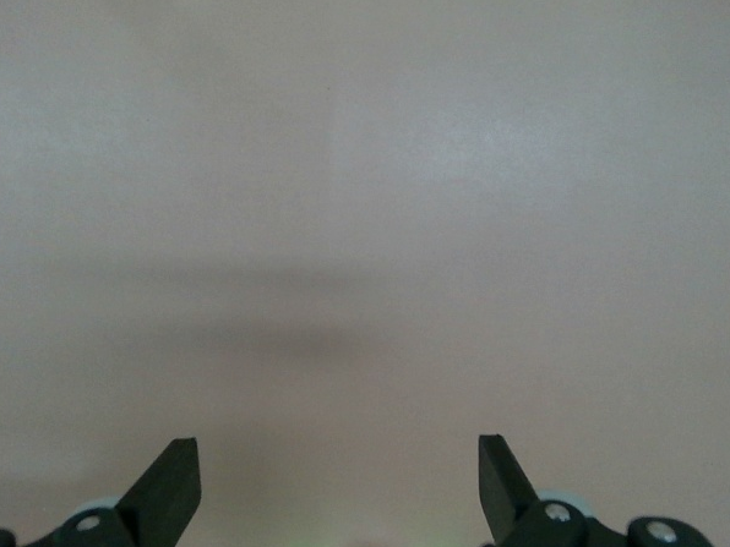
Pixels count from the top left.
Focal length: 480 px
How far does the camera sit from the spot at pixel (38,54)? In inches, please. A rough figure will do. 25
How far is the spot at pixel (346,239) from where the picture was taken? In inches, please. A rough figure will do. 25
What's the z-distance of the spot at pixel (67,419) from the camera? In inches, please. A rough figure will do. 28
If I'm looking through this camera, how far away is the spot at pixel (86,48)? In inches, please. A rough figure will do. 24
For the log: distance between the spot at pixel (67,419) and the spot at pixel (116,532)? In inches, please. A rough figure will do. 29
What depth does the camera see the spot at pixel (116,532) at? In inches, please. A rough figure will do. 4
